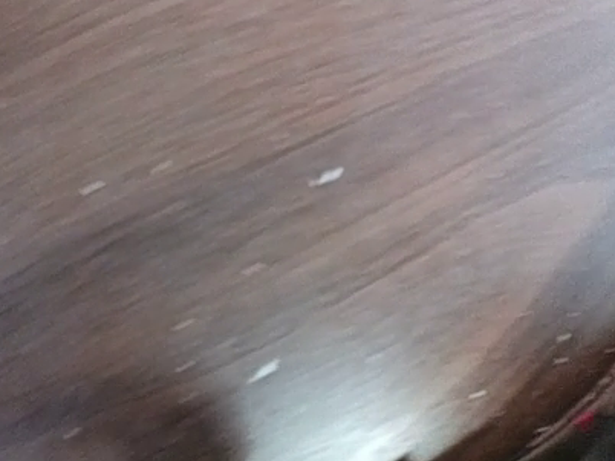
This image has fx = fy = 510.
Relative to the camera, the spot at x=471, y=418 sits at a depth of 0.130 m.
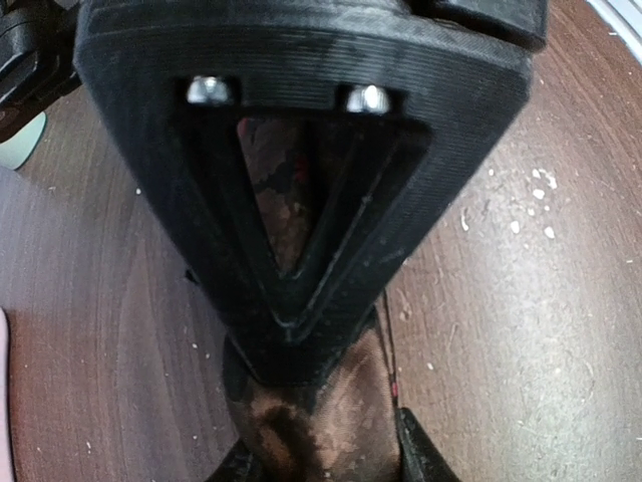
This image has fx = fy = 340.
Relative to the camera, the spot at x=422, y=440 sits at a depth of 0.072 m.
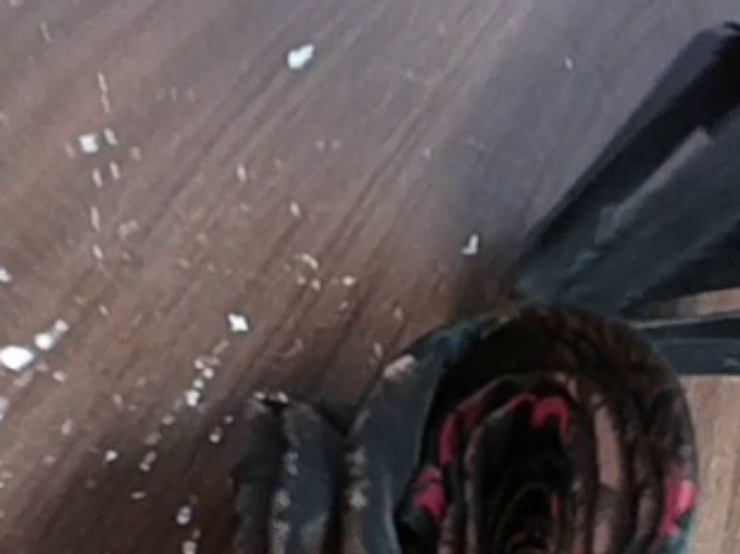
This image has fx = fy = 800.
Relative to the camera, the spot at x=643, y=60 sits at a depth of 0.266 m.
